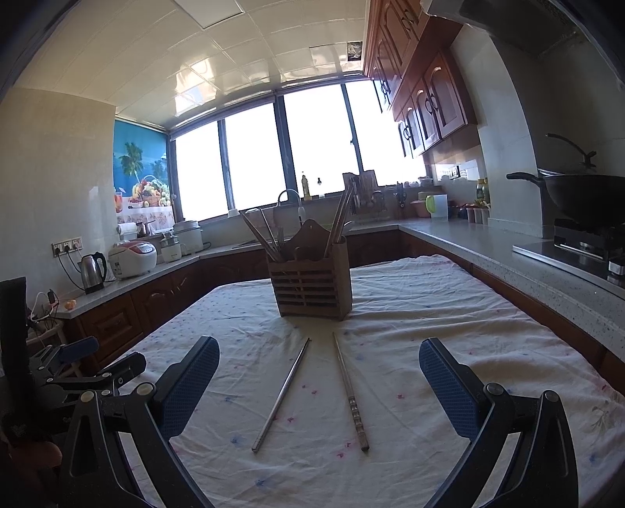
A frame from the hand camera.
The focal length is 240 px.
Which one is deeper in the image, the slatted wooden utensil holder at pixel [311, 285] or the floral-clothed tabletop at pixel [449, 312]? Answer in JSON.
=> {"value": "slatted wooden utensil holder"}
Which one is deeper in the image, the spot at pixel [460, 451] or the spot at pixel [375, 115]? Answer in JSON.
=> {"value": "spot at pixel [375, 115]"}
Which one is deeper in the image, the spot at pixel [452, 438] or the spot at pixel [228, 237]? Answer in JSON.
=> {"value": "spot at pixel [228, 237]"}
